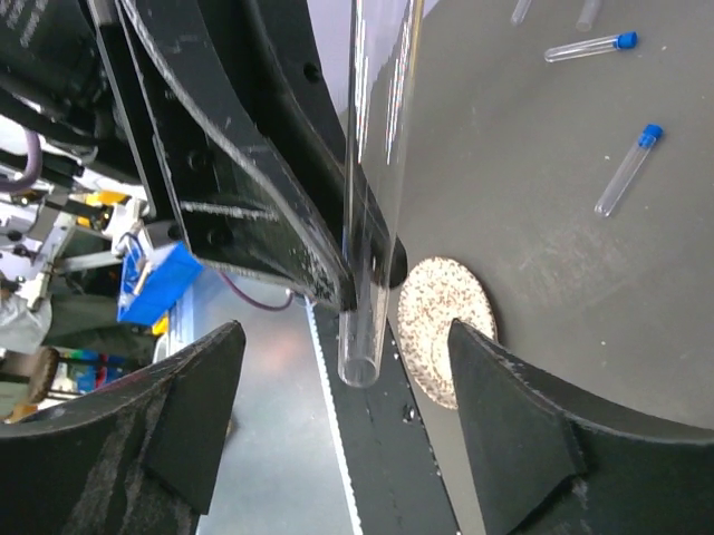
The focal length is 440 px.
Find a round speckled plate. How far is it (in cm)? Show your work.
Location: (442, 292)
Edges: (413, 375), (471, 273)
Span in the image = sqrt((471 - 413)**2 + (375 - 273)**2) = 117 px
True span ~ 12.3 cm
Depth = focal length * true span / span in the image = 440 * 12.3 / 117 = 46.3 cm
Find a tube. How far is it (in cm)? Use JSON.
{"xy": [385, 25], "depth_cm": 10.4}
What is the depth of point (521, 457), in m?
0.086
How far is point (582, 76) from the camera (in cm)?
43.4
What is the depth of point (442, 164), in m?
0.541
